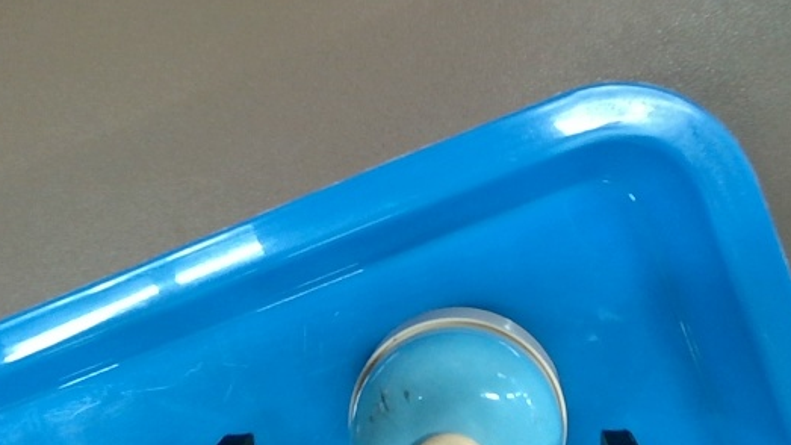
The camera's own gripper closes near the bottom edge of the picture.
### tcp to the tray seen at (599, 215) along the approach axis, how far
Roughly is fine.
~2 cm

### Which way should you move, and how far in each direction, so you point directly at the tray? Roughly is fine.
5 cm to the right, then 6 cm up

